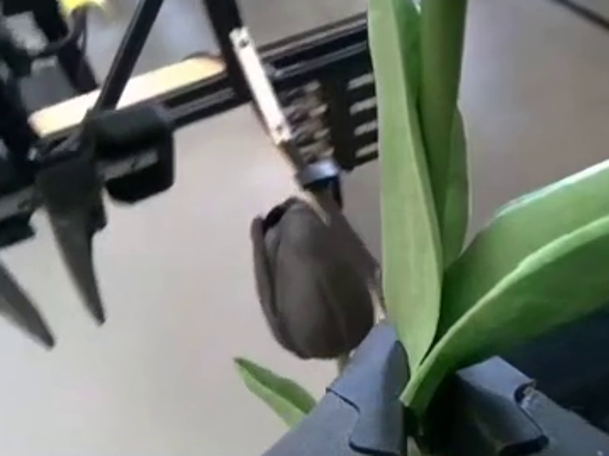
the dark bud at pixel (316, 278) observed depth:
14.5 centimeters
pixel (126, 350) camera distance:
53.4 centimeters
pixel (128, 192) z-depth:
33.8 centimeters
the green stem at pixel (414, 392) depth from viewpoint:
7.7 centimeters
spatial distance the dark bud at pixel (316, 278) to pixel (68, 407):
43.9 centimeters
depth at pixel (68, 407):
50.1 centimeters
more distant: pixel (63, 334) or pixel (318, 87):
pixel (318, 87)
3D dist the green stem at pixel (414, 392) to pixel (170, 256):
55.6 centimeters
